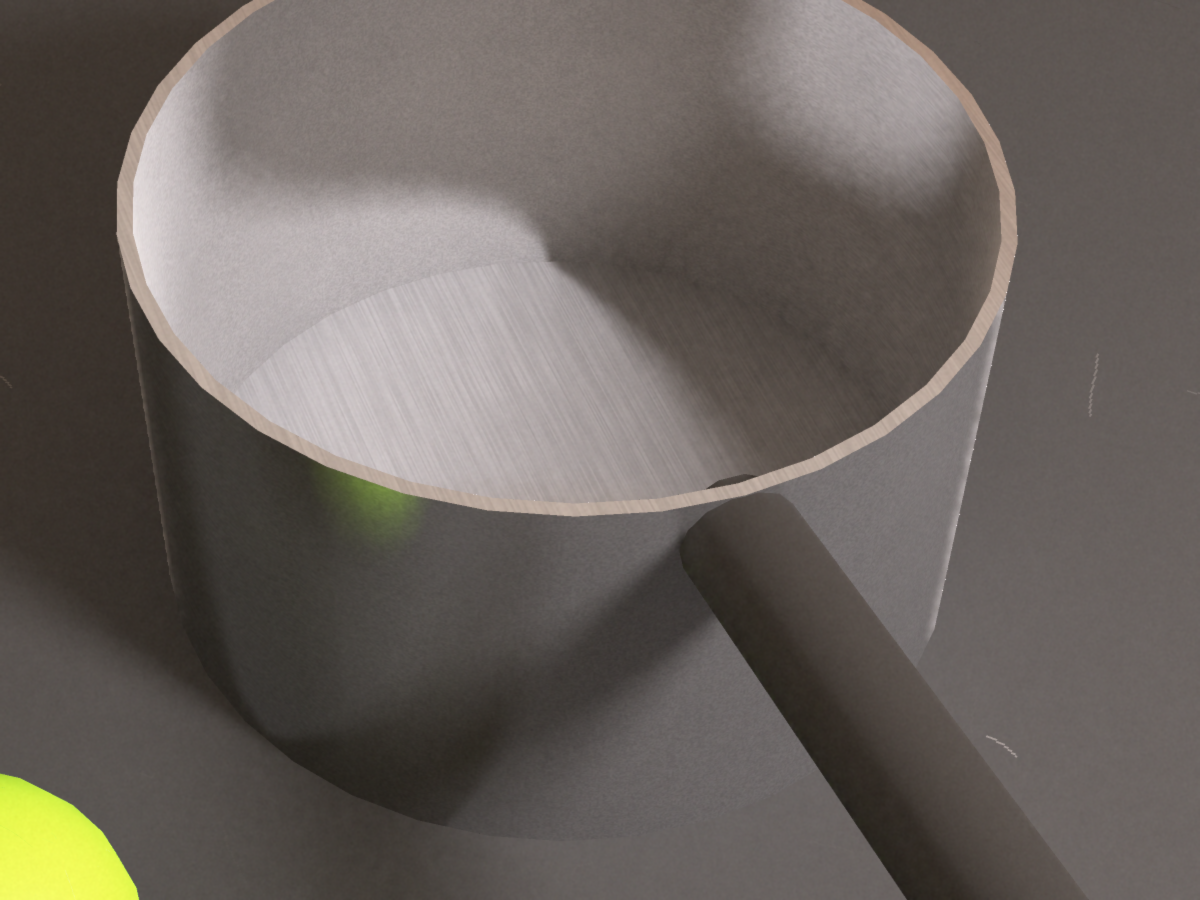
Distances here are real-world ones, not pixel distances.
<question>Please estimate how far the spot at pixel (938, 373) lies from the spot at pixel (190, 36).</question>
<answer>roughly 0.284 metres</answer>
<question>The spot at pixel (895, 730) or the pot at (580, 351), which one's closer?</question>
<answer>the spot at pixel (895, 730)</answer>
<question>Let me check the distance from the pot at (580, 351) to the spot at pixel (730, 151).</question>
<answer>roughly 0.056 metres</answer>
<question>By how much does the camera's distance to the spot at pixel (190, 36) exceed its distance to the spot at pixel (270, 443)?</question>
<answer>roughly 0.228 metres</answer>
